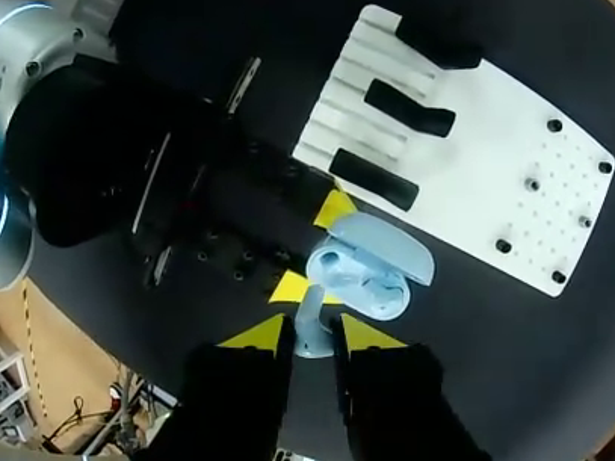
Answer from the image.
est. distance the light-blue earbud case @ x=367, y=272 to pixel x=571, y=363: 13.8 inches
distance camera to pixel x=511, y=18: 7.9 inches
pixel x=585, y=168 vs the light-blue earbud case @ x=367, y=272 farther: Pixel x=585, y=168
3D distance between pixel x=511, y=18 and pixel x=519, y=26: 0.4 inches
